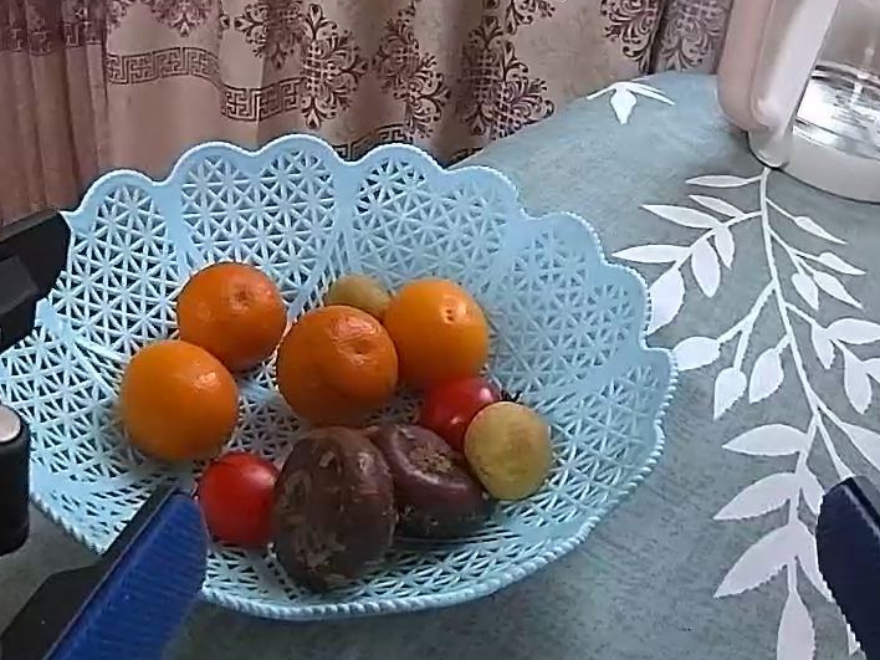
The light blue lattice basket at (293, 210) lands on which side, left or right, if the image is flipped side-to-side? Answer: Right
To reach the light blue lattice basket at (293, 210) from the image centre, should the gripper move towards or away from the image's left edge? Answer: Towards
